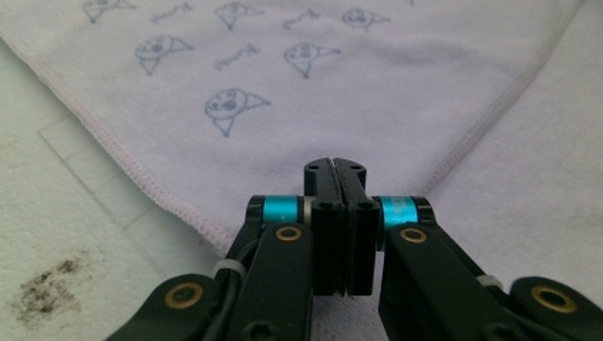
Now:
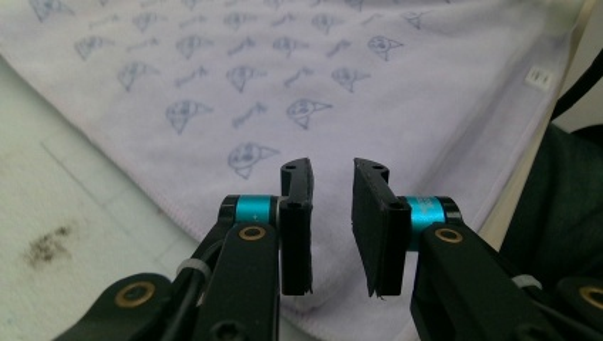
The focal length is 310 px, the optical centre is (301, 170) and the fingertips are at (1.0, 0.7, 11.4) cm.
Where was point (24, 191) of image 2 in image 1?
[15, 203]
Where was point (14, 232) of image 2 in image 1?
[0, 266]
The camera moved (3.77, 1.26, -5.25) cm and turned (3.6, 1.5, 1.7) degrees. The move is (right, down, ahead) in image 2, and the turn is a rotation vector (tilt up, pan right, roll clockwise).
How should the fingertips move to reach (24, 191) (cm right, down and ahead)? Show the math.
Same point in image 1: (15, 203)
Lens distortion: small
Corrected for the turn = (15, 203) rotated by (-3.6, -1.5, -1.7) degrees = (-2, 233)
Shift in y = 233 - 191 = 42 px
Pixels from centre = 233 - 170 = 63 px
Depth = (focal length * move down - pixels from centre * move ahead) / shift = (310 * 1.26 - 63 * (-5.25)) / 42 = (390.6 - (-330.75)) / 42 = 721.35 / 42 = 17.2 cm
Right of the camera ≈ -15.6 cm
Down from the camera ≈ 1.1 cm
From the fingertips = (right, down, depth) - fingertips = (-15.6, 1.1, 17.2) - (1.0, 0.7, 11.4) = (-16.6, 0.4, 5.8) cm
Between the fingers? no
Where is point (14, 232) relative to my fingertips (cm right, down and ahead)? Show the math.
Same point in image 1: (0, 266)
Lens distortion: small
Corrected for the turn = (0, 266) rotated by (-3.6, -1.5, -1.7) degrees = (-20, 300)
Shift in y = 300 - 232 = 68 px
Pixels from centre = 300 - 170 = 130 px
Depth = (focal length * move down - pixels from centre * move ahead) / shift = (310 * 1.26 - 130 * (-5.25)) / 68 = (390.6 - (-682.5)) / 68 = 1073.1 / 68 = 15.8 cm
Right of the camera ≈ -14.8 cm
Down from the camera ≈ 3.2 cm
From the fingertips = (right, down, depth) - fingertips = (-14.8, 3.2, 15.8) - (1.0, 0.7, 11.4) = (-15.8, 2.5, 4.4) cm
Between the fingers? no
